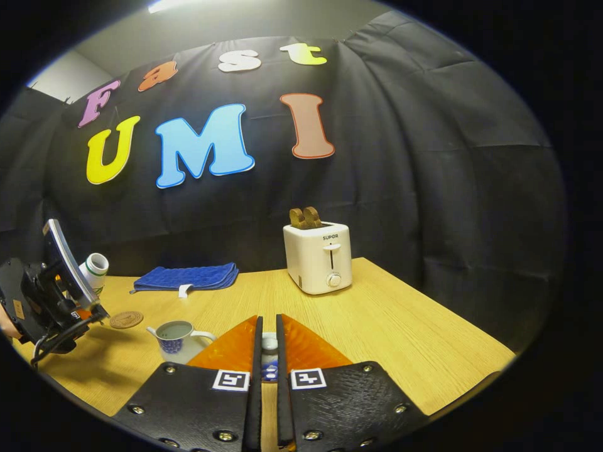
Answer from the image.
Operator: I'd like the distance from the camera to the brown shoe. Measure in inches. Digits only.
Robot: no brown shoe in this image
Operator: Can you see the coaster?
Robot: yep
Operator: Distance of the surface at 315,165 from the lens? Measure in inches. Digits only.
Robot: 26.7
Operator: Locate the wooden table and estimate the distance from the camera (inches).
Robot: 393,326, 10.3 inches
Operator: Looking at this photo, is the folded blue cloth or the surface at 281,98 farther from where the picture was taken?
Robot: surface at 281,98
